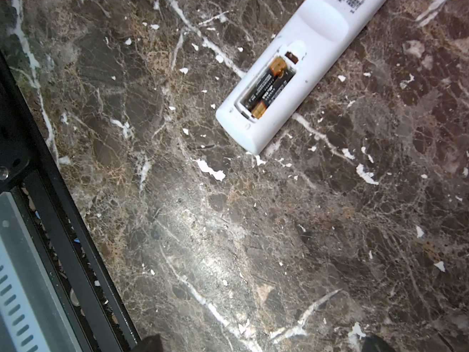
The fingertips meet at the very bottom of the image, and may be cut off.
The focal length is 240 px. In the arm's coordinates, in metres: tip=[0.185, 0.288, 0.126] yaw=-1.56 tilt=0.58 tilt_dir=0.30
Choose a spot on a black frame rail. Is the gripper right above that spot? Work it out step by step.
Black frame rail: pixel (13, 146)
Where the gripper would land: (282, 287)
Gap right in the picture: about -0.278 m
Gap up in the picture: about 0.130 m
Picture right, in the arm's axes = (cos(yaw), sin(yaw)) = (cos(-1.56), sin(-1.56)) = (0.011, -1.000)
Picture up, in the arm's axes = (-sin(yaw), cos(yaw)) = (1.000, 0.011)
Move = gap right * picture right + gap up * picture up = -0.278 * (0.011, -1.000) + 0.130 * (1.000, 0.011) = (0.127, 0.279) m
Target = tip + move = (0.185, 0.288) + (0.127, 0.279) = (0.312, 0.567) m
Length of the move = sqrt(0.127^2 + 0.279^2) = 0.307 m
Lined up (within 0.02 m)? 0.307 >= 0.02, so no
